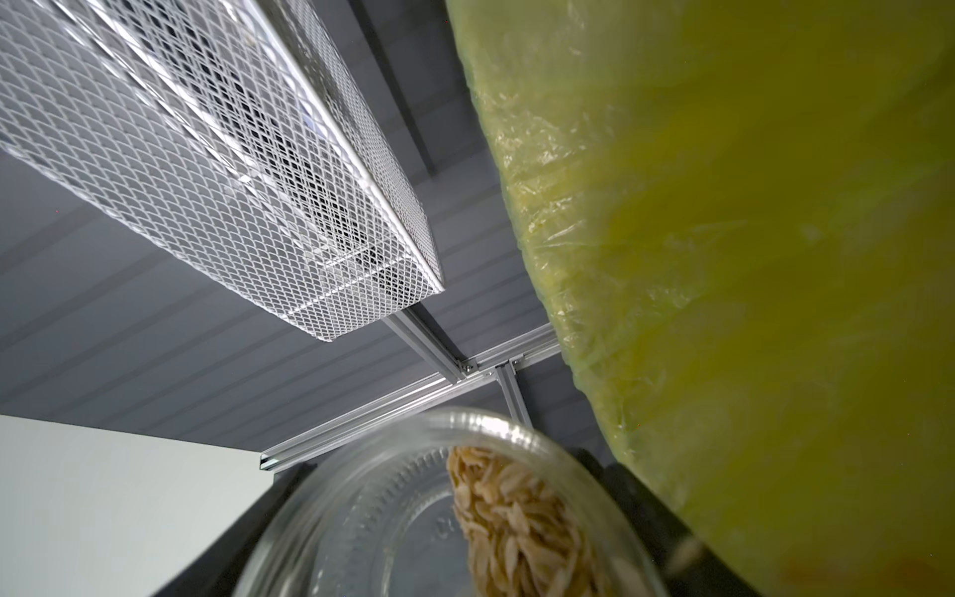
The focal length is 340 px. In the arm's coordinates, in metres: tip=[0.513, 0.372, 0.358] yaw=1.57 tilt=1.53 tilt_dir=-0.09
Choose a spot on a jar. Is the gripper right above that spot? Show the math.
Jar: pixel (330, 550)
Where the gripper would land: (488, 476)
Offset right in the image: about -0.003 m
Offset up in the image: about 0.009 m, ignoring height (the point only appears below the landing spot because of the viewpoint)
Image right, in the arm's axes = (cos(yaw), sin(yaw)) = (cos(1.57), sin(1.57)) = (0.001, 1.000)
Image up, in the arm's axes = (-sin(yaw), cos(yaw)) = (-1.000, 0.001)
Move = offset right * image right + offset up * image up = -0.003 * (0.001, 1.000) + 0.009 * (-1.000, 0.001) = (-0.009, -0.003) m
New position = tip + move = (0.513, 0.372) + (-0.009, -0.003) = (0.504, 0.369) m
Length of the move = sqrt((-0.009)^2 + (-0.003)^2) = 0.009 m
Lined up (within 0.02 m)? 0.009 < 0.02, so yes
